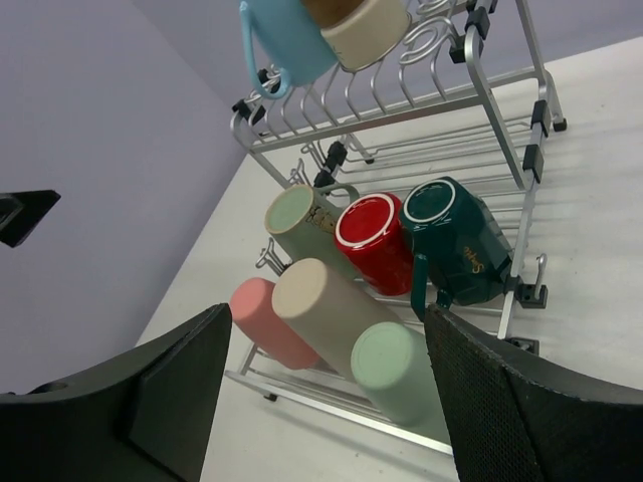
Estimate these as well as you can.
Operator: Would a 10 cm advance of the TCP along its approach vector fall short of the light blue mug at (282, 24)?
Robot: Yes
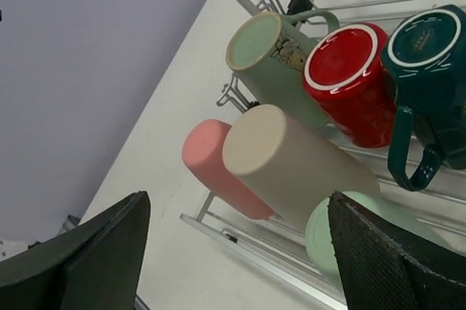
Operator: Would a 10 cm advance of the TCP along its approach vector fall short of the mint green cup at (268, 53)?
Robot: Yes
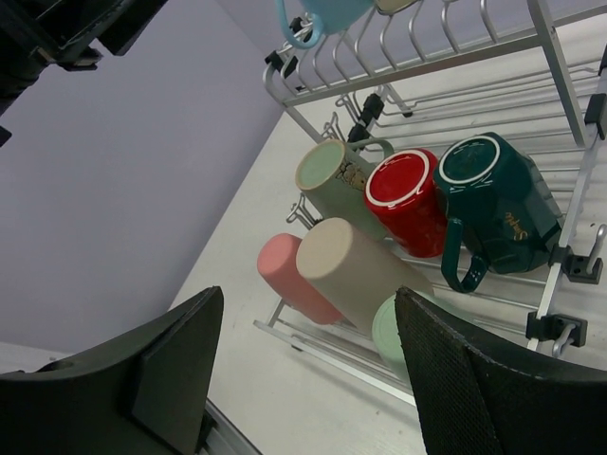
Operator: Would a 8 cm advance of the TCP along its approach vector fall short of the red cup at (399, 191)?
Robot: Yes
